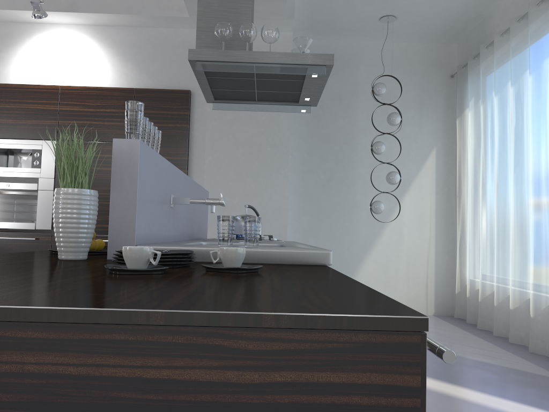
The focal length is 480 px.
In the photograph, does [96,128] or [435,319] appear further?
[435,319]

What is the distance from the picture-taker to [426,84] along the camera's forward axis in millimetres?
6168

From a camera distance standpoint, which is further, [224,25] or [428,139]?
[428,139]

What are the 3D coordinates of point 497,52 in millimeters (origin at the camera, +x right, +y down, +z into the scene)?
(2297, -1584, 4903)

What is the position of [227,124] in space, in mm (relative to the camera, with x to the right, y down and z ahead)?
(-514, -890, 5209)

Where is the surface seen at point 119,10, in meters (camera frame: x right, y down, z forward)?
(-1.62, -2.03, 4.95)

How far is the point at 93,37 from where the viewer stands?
5234 millimetres

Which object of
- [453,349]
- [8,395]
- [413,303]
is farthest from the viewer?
[413,303]

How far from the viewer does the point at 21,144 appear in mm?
5087

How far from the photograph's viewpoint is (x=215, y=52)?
2.96 metres

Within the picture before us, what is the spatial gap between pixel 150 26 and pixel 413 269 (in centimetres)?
425

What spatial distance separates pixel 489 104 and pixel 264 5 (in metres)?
2.61

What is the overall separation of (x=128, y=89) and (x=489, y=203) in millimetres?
4051

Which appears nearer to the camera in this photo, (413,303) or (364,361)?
(364,361)

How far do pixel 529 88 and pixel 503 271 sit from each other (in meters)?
1.76

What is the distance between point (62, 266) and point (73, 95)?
4.30 m

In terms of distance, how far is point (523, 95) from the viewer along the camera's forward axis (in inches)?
176

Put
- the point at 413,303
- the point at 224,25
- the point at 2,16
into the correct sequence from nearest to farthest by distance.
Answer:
1. the point at 224,25
2. the point at 2,16
3. the point at 413,303

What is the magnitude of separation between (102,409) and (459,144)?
5825 mm

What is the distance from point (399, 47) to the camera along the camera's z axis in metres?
6.19

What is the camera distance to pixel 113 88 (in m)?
5.14

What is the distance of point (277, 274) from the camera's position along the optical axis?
4.19 ft

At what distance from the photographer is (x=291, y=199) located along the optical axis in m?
6.04
